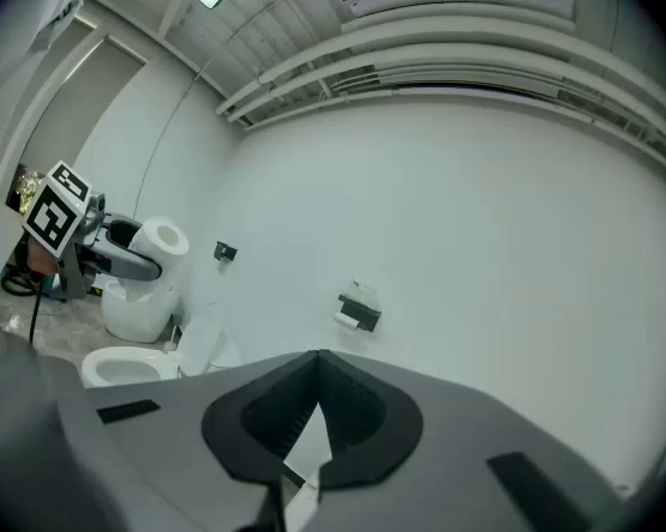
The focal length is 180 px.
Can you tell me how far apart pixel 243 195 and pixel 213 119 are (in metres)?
1.496

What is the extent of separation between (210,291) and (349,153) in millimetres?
1528

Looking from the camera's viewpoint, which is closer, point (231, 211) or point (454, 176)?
point (454, 176)

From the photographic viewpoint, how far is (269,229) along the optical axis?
1.198 m

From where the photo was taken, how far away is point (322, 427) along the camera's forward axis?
66.1 cm

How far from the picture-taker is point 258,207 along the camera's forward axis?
133.6cm

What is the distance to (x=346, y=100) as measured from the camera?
118.7 cm

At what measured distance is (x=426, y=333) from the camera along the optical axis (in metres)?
0.643

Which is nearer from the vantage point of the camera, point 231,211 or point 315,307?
point 315,307

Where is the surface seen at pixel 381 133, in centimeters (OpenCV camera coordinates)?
(32.3, -85.2, 100.2)

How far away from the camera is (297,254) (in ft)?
3.359

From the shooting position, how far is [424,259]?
28.24 inches

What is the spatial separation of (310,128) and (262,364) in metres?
1.810

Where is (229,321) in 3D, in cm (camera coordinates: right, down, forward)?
(-72.6, 40.2, 114.1)

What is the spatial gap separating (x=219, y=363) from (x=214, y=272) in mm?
951

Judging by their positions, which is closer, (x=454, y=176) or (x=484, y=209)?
(x=484, y=209)

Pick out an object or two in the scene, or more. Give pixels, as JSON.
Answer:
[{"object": "holder", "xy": [359, 313]}]

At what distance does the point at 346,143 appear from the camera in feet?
3.644
